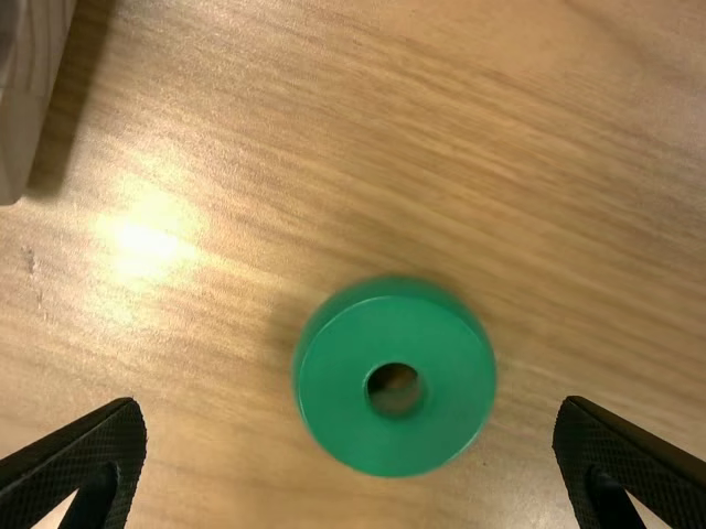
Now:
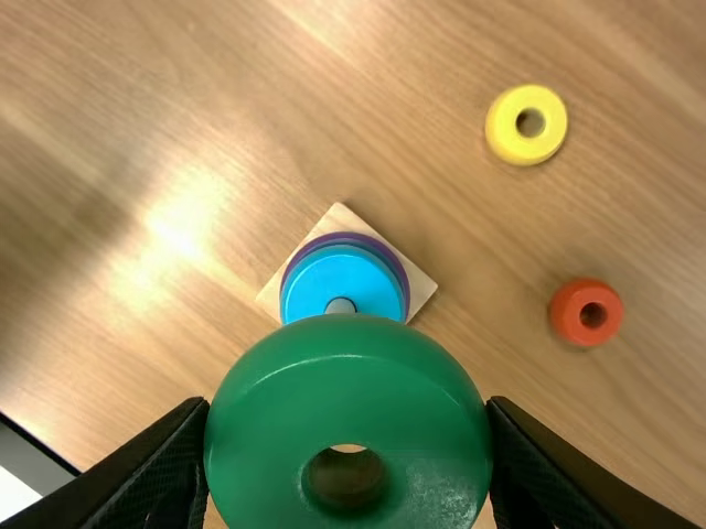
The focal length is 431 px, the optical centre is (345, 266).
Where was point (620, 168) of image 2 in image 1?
out of view
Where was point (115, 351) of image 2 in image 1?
out of view
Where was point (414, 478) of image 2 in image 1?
moved
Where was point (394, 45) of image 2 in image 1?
out of view
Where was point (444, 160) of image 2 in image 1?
out of view
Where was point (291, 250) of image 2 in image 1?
out of view
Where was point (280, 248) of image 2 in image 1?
out of view
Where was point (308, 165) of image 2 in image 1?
out of view
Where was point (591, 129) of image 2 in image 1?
out of view
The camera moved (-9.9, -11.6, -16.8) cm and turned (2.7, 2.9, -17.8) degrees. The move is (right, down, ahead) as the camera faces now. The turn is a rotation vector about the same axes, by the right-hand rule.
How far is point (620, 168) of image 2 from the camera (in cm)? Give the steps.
In image 1: out of view, so can't triangulate
Estimated depth ~ 27.6 cm
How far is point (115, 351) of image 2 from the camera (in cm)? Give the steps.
In image 1: out of view, so can't triangulate
Estimated depth ~ 29.8 cm
